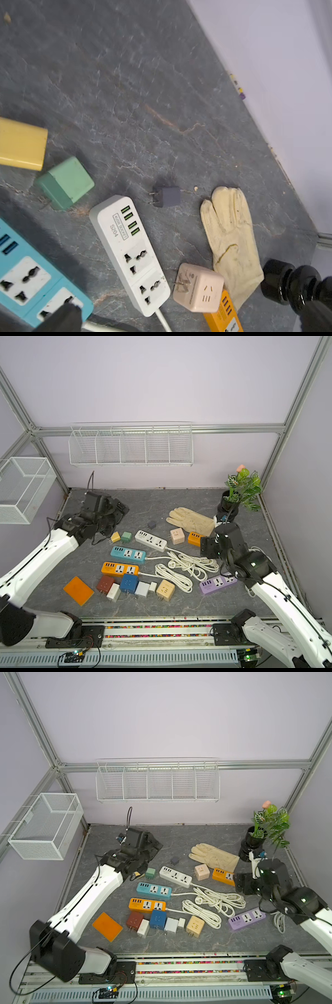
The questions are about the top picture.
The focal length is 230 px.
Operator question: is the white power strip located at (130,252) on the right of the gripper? No
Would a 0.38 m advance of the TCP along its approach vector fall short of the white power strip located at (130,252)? No
